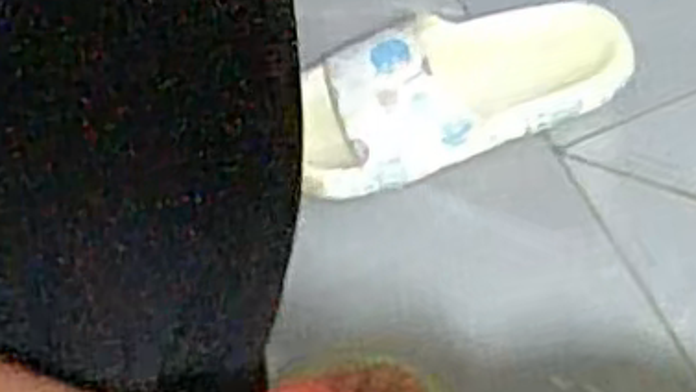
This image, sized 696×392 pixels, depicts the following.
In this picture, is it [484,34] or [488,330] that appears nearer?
[488,330]

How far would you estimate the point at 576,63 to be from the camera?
2.564 ft

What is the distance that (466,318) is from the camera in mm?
727

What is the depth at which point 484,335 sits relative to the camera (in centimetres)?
72.3

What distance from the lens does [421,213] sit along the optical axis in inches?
29.86

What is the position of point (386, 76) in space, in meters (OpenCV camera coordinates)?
(0.026, -0.080, 0.743)

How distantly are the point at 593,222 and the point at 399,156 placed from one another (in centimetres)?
14.0

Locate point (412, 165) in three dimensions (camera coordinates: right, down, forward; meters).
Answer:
(0.044, -0.021, 0.751)

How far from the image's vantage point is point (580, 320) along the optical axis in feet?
2.370

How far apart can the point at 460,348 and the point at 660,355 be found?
5.04 inches

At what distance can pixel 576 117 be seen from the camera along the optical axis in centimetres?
78.4

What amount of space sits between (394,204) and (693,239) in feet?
0.675

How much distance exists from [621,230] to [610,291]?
1.84 inches

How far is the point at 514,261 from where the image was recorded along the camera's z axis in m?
0.742

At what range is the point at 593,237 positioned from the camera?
747 millimetres

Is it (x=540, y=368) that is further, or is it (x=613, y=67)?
(x=613, y=67)

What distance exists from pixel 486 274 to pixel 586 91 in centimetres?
15.4

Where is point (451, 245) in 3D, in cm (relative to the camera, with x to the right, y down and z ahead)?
(7.0, 3.3, 74.9)

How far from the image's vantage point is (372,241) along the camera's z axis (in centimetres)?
74.7

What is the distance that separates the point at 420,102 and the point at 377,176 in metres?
0.059

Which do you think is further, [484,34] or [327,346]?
[484,34]
